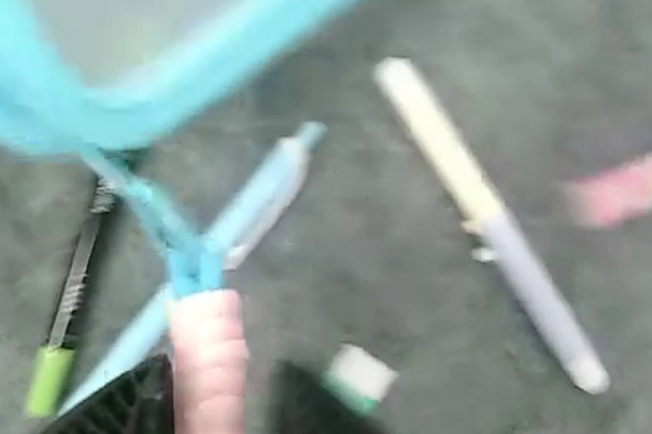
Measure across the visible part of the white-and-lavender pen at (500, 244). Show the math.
True size ≈ 14.7 cm
Edges: (383, 60), (594, 393)
Apparent size = √((594 − 383)² + (393 − 60)²) = 394 px
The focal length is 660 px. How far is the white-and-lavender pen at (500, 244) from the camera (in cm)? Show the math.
Distance = focal length × true size / apparent size = 660 × 14.7 / 394 = 24.6 cm
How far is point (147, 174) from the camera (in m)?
0.23
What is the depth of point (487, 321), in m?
0.25
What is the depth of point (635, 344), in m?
0.26
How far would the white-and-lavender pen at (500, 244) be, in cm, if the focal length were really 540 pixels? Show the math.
Distance = focal length × true size / apparent size = 540 × 14.7 / 394 = 20.1 cm
